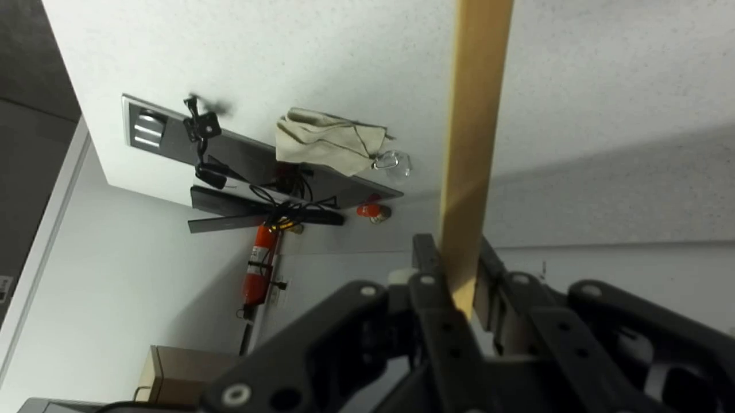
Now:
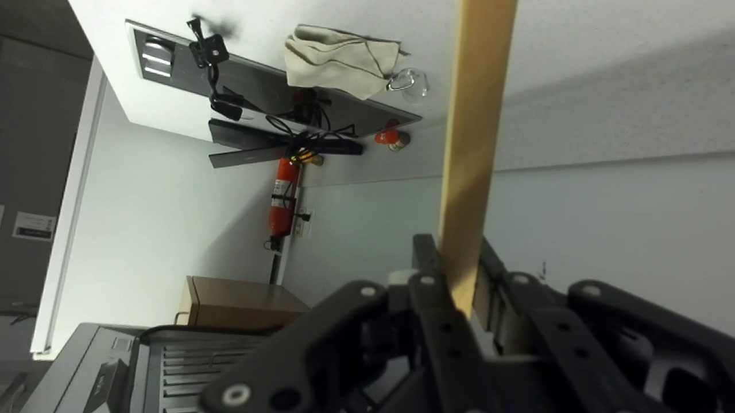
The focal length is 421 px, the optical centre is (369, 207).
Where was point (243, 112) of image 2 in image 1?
[227, 181]
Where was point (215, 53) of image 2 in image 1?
[208, 129]
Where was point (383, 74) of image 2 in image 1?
[369, 155]
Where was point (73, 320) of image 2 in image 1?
[22, 395]
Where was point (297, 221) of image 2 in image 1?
[273, 289]
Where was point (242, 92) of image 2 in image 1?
[228, 162]
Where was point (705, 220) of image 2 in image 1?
[677, 307]
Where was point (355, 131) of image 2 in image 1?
[337, 203]
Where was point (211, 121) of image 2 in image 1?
[193, 188]
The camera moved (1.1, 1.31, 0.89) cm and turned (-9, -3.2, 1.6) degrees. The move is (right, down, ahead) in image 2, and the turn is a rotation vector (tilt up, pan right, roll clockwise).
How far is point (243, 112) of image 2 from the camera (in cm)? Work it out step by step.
Match in image 1: (227, 181)
Lens distortion: small
Corrected for the turn = (227, 181) rotated by (9, 3.2, -1.6) degrees = (248, 118)
Parallax in y = 118 - 112 = 6 px, too small to triangulate
Depth ≈ 103.3 cm
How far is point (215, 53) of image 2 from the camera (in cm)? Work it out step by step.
Match in image 1: (208, 129)
Lens distortion: small
Corrected for the turn = (208, 129) rotated by (9, 3.2, -1.6) degrees = (225, 65)
Parallax in y = 65 - 53 = 12 px
Pixels from centre = 65 - 207 = -142 px
Depth = (focal length × move down - pixels from centre × move ahead) / parallax = (421 × 1.31 - (-142) × 0.89) / 12 = (551.51 - (-126.38)) / 12 = 677.89 / 12 = 56.5 cm
